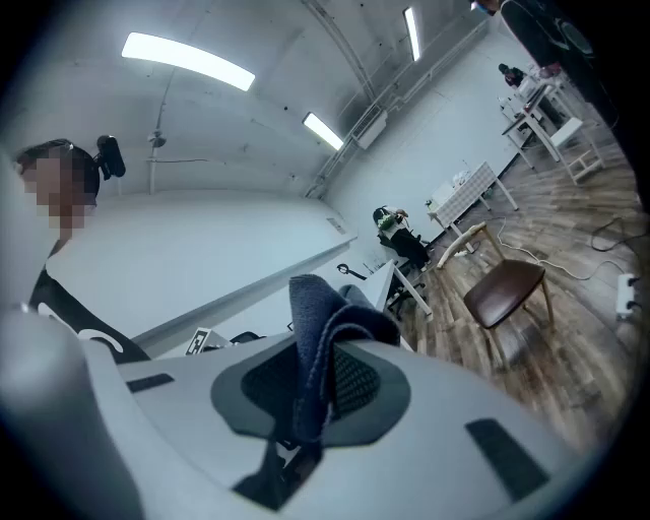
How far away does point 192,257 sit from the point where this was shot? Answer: 113.8 cm
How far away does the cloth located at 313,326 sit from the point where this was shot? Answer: 8.9 cm
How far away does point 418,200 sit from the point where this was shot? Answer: 308.6 cm
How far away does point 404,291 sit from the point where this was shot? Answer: 209.3 cm
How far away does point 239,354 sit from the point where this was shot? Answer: 6.5 cm
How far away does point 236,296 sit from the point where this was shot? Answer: 130.0 cm
